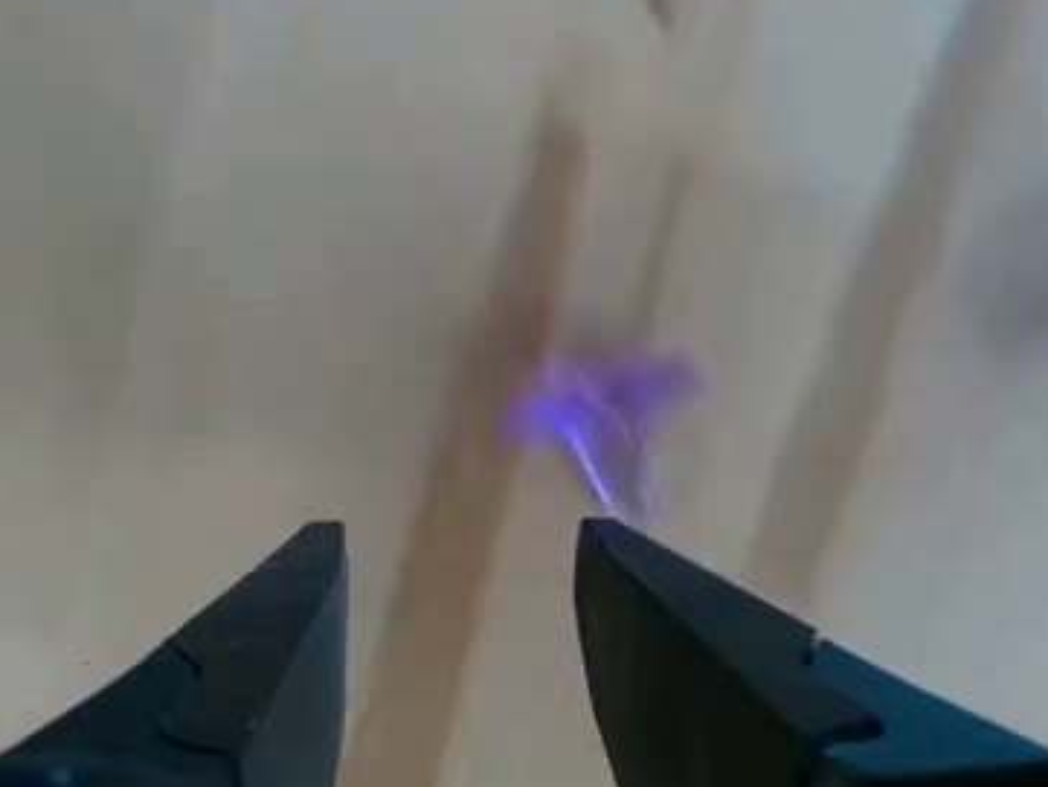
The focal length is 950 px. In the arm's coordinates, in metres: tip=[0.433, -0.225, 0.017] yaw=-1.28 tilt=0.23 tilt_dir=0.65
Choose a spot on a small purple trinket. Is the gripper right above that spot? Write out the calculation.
Small purple trinket: pixel (593, 413)
Spot straight below the gripper: (477, 515)
Gap right in the picture ≈ 0.016 m
Gap up in the picture ≈ 0.014 m
Picture right, in the arm's axes = (cos(yaw), sin(yaw)) = (cos(-1.28), sin(-1.28)) = (0.287, -0.958)
Picture up, in the arm's axes = (-sin(yaw), cos(yaw)) = (0.958, 0.287)
Move = gap right * picture right + gap up * picture up = 0.016 * (0.287, -0.958) + 0.014 * (0.958, 0.287) = (0.018, -0.011) m
Goal = tip + move = (0.433, -0.225) + (0.018, -0.011) = (0.451, -0.236) m
Length of the move = sqrt(0.018^2 + (-0.011)^2) = 0.021 m
Lined up (within 0.02 m)? 0.021 >= 0.02, so no
